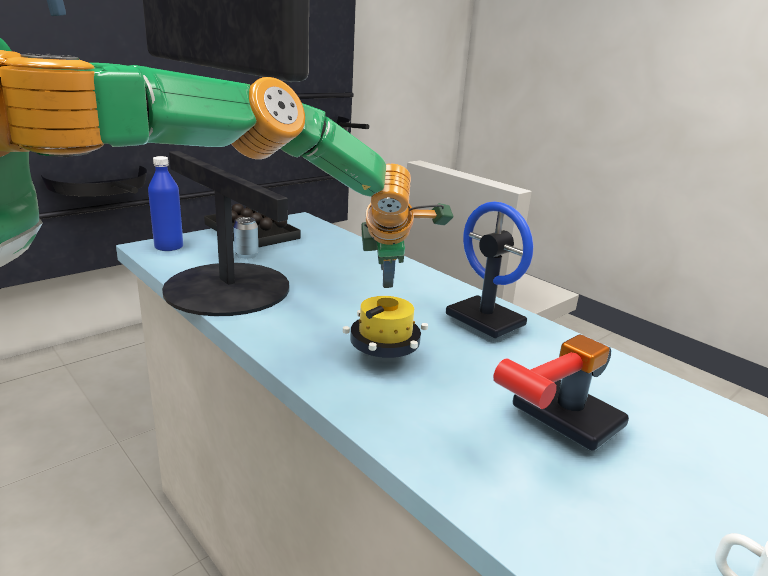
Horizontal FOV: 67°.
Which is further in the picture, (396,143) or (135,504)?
(396,143)

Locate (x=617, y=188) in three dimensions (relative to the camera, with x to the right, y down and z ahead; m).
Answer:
(1.204, -0.513, 2.979)

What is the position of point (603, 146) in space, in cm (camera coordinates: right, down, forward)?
(113.4, -73.1, 298.4)

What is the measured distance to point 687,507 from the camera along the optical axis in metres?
0.72

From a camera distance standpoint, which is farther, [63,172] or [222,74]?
[222,74]

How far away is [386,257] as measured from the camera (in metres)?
0.86

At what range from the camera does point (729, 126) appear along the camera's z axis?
253.5 cm

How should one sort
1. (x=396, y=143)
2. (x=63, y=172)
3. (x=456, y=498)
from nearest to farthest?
(x=456, y=498), (x=63, y=172), (x=396, y=143)

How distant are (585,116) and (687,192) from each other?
65.4 cm

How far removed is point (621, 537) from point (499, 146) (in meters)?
3.05

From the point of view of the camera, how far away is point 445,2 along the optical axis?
322.7 cm

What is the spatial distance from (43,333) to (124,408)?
0.62 meters

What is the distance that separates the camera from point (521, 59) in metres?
3.22

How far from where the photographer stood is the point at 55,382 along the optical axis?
86.74 inches

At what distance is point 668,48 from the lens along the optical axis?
2.65m

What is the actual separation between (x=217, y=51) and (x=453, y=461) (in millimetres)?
769

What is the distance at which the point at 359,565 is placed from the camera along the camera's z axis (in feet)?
3.04

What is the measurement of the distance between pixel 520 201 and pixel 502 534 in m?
1.08

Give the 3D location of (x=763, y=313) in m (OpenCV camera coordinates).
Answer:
(1.711, 0.115, 2.604)

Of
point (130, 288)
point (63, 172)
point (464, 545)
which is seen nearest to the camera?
point (464, 545)

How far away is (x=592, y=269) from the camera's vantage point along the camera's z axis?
3.19 m

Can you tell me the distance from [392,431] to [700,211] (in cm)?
245.4
